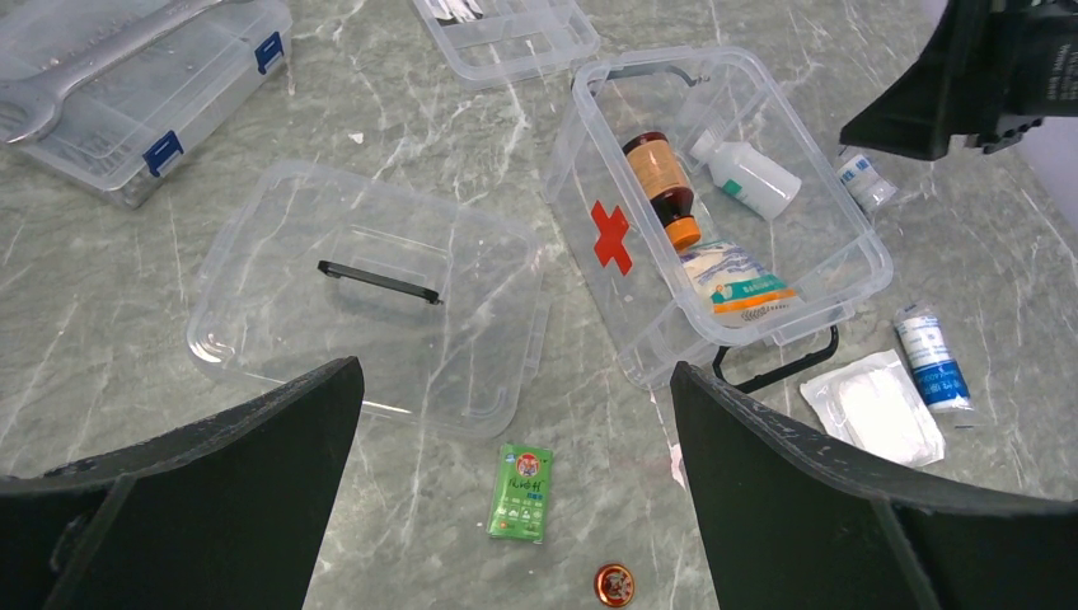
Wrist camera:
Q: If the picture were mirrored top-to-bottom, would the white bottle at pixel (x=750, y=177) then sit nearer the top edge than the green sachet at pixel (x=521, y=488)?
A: no
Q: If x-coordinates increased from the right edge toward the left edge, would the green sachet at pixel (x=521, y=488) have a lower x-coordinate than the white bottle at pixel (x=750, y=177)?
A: no
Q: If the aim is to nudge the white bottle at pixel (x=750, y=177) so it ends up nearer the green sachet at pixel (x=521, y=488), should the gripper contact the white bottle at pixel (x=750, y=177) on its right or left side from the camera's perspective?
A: right
